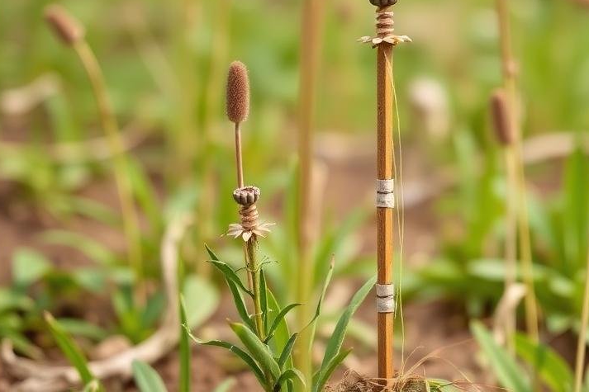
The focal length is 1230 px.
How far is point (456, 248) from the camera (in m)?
1.029
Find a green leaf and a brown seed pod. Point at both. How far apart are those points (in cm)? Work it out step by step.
Green leaf: at (342, 328), depth ≈ 62.7 cm
Brown seed pod: at (238, 92), depth ≈ 57.7 cm
Gap in the image plane ≈ 12.7 cm
Depth gap = 62.7 - 57.7 = 5.0 cm
Distance = sqrt(gap in the image plane^2 + depth gap^2) = sqrt(12.7^2 + 5.0^2) = 13.6 cm
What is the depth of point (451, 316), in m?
0.996
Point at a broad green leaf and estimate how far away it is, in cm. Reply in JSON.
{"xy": [69, 349], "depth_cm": 72.5}
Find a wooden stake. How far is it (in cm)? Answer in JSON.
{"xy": [383, 174], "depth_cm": 61.9}
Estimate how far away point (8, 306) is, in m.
0.897
